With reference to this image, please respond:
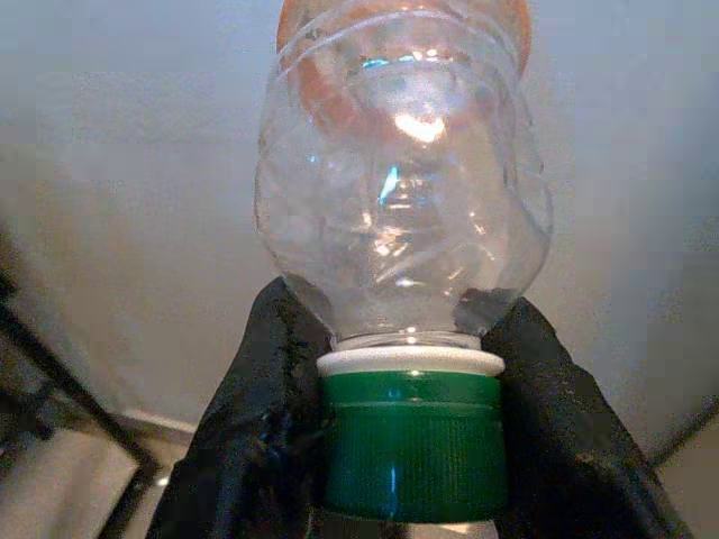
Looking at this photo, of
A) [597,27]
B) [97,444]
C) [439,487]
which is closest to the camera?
[439,487]

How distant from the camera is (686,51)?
0.731 ft

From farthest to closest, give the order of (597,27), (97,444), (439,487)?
(97,444)
(597,27)
(439,487)

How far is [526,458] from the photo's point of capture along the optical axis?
6.2cm

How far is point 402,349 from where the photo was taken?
0.062 metres

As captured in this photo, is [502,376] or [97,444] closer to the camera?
[502,376]

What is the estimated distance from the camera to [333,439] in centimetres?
6.4

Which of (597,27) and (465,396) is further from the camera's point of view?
(597,27)

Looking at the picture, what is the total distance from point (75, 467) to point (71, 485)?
2.9 cm

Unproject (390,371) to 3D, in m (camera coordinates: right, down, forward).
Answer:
(0.004, 0.014, 0.061)

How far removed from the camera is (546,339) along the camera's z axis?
0.238 ft

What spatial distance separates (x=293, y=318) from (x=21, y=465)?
3.346 feet

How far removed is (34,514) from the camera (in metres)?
0.787

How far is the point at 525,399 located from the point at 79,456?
98.4cm

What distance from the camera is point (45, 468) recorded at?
816 millimetres

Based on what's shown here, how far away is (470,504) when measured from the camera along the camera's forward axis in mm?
59

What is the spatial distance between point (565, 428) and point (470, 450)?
0.49 inches

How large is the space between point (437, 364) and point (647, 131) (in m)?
0.262

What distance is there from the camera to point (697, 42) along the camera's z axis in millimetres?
219

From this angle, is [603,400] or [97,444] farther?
[97,444]

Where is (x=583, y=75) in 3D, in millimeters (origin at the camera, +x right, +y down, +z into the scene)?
(118, -101, 239)

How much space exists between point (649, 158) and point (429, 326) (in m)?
0.266

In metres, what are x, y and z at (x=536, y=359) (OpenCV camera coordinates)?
(0.026, 0.014, 0.068)
